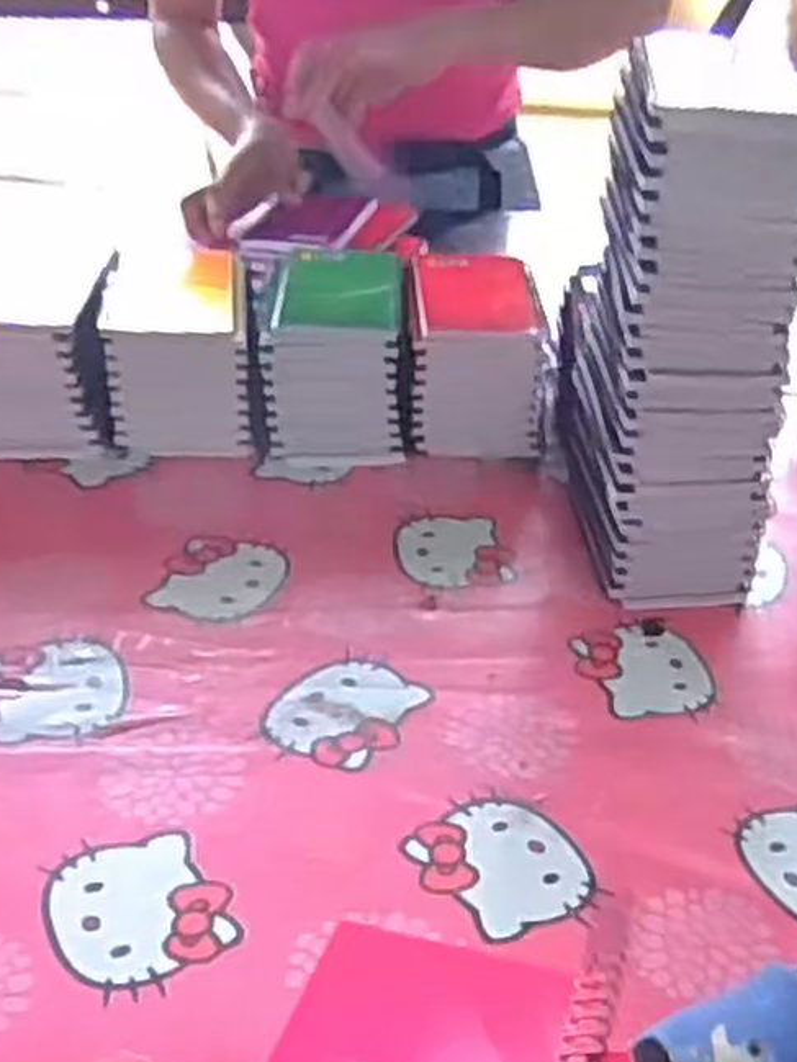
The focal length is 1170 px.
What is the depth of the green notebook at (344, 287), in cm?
81.0
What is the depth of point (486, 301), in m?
0.83
